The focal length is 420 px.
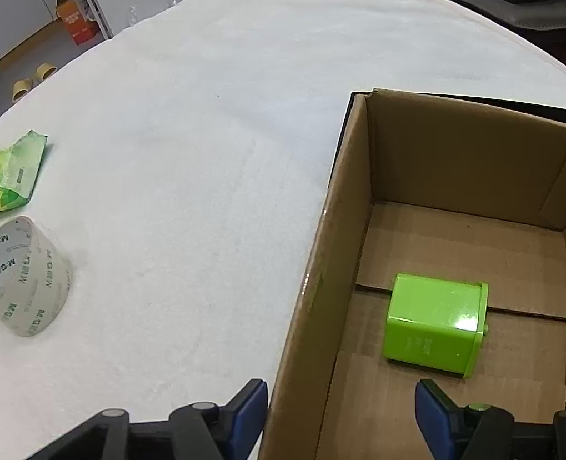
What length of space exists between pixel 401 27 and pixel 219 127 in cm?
24.1

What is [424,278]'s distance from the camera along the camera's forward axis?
0.20m

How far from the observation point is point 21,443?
0.794 ft

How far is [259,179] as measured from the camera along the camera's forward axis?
327mm

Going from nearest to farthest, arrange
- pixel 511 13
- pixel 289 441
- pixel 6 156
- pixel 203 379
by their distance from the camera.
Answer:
pixel 289 441, pixel 203 379, pixel 6 156, pixel 511 13

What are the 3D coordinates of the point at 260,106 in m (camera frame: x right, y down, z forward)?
(-0.023, -0.118, 0.384)

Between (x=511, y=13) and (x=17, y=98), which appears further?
(x=17, y=98)

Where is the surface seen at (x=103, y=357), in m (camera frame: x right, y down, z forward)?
(-0.132, 0.086, 0.267)

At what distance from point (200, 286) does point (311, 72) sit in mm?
247

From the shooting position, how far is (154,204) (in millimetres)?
340

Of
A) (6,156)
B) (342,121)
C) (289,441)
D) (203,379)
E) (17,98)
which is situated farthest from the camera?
(17,98)

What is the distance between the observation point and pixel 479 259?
24.2 cm

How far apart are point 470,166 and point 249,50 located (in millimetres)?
323

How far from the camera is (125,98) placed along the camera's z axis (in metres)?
0.46

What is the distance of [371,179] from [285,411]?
16.4 cm

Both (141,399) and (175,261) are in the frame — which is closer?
(141,399)

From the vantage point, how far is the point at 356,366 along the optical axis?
0.726ft

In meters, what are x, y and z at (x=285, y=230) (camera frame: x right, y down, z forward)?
(0.002, 0.001, 0.292)

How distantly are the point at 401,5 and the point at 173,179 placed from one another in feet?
1.17

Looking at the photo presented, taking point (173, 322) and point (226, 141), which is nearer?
point (173, 322)

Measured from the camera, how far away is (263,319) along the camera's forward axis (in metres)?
0.26

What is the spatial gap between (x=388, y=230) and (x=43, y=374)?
28.3cm

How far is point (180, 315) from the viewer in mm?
272
